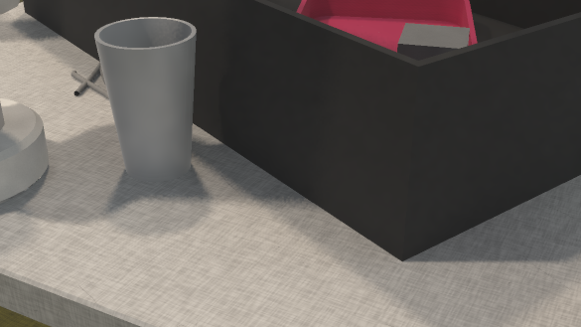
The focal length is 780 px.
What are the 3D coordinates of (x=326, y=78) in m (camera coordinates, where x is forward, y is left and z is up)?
(0.458, -0.021, 0.050)

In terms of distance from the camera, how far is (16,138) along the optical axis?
51.3 cm

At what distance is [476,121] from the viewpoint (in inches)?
17.36

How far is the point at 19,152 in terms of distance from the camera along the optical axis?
0.505 m

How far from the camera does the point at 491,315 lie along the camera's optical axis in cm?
40.6

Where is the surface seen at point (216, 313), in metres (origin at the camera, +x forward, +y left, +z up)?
(0.408, 0.039, -0.079)

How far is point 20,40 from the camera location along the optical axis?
2.592 feet

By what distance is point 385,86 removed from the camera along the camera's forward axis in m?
0.417

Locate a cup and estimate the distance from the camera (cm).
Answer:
(151, 92), 49.5 cm

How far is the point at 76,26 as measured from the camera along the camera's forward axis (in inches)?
29.82

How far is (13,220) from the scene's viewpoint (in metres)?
0.490
